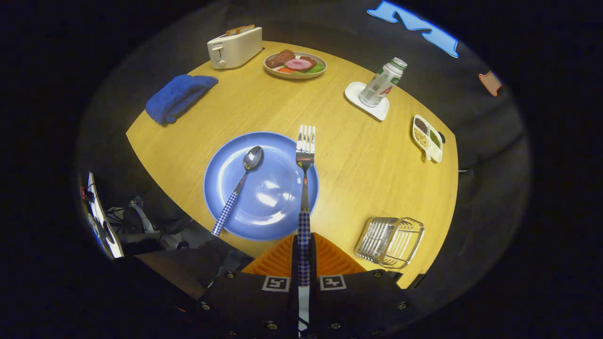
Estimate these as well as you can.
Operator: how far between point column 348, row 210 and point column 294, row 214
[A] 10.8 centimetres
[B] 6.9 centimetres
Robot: A
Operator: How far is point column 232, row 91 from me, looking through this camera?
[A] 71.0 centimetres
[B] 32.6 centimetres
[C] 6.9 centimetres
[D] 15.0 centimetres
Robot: B
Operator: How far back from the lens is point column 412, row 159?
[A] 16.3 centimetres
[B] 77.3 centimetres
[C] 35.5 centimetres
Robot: C
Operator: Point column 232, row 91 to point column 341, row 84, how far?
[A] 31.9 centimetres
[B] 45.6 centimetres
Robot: A
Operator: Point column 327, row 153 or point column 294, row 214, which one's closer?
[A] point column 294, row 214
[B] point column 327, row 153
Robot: A
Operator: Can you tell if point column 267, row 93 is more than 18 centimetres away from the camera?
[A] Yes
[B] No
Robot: A
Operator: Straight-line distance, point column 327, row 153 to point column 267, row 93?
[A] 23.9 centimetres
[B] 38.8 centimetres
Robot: A
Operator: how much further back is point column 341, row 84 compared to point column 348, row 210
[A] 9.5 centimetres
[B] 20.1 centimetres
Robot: A
